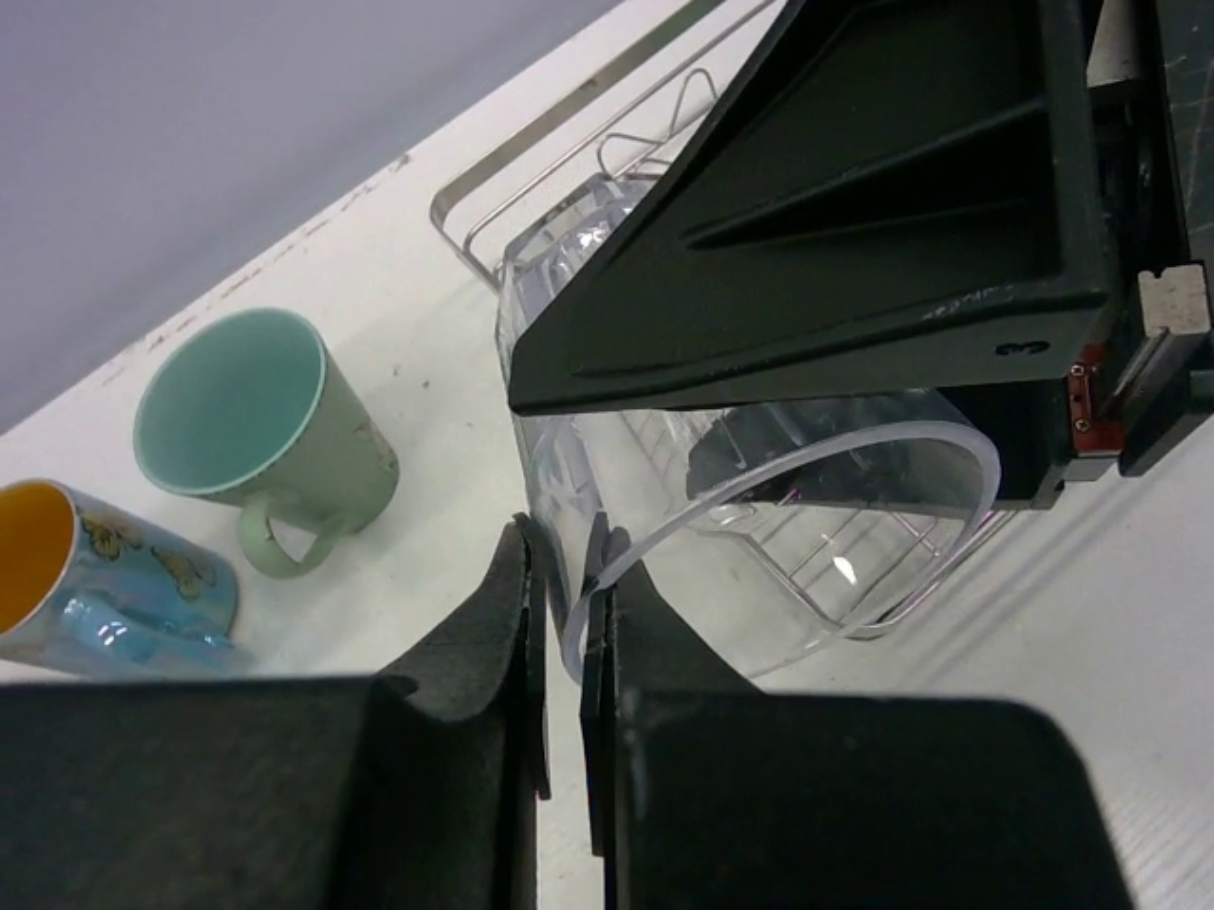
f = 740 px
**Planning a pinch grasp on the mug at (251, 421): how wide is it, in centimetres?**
8.6 cm

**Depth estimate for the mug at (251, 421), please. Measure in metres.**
0.412 m

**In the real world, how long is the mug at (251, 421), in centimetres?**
13.0 cm

